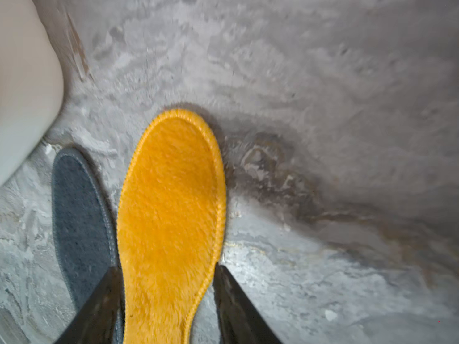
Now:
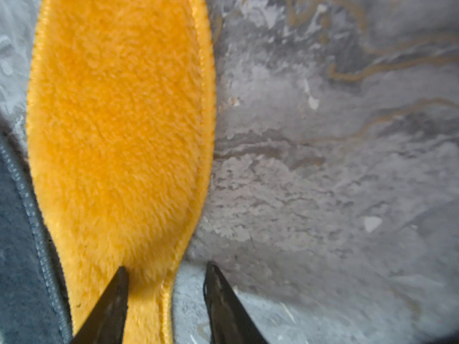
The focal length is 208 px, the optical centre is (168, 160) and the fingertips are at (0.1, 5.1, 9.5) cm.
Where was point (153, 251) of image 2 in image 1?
[181, 294]
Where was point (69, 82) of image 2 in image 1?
[146, 187]
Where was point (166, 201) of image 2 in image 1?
[191, 265]
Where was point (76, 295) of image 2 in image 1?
[130, 308]
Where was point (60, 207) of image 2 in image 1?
[130, 252]
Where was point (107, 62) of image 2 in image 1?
[167, 182]
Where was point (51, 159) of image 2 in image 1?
[130, 224]
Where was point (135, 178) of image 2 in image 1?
[175, 246]
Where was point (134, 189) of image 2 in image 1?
[174, 253]
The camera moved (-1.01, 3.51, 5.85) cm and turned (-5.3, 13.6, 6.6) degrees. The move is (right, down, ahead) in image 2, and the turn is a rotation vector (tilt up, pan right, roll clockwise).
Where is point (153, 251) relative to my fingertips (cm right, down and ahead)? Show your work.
In image 1: (181, 294)
Lens distortion: small, but non-square pixels can throw off triangulation
Depth by eye ≈ 9.0 cm
Right of the camera ≈ -0.6 cm
Down from the camera ≈ 3.7 cm
Offset = (right, down, depth) - fingertips = (-0.6, 3.7, 9.0) - (0.1, 5.1, 9.5) = (-0.7, -1.4, -0.5) cm
Between the fingers? maybe
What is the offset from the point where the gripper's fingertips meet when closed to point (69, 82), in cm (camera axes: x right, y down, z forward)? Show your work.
In image 1: (146, 187)
Lens distortion: small, but non-square pixels can throw off triangulation
Depth by eye ≈ 8.0 cm
Right of the camera ≈ -3.8 cm
Down from the camera ≈ -2.8 cm
Offset = (right, down, depth) - fingertips = (-3.8, -2.8, 8.0) - (0.1, 5.1, 9.5) = (-3.9, -7.9, -1.5) cm
Between the fingers? no
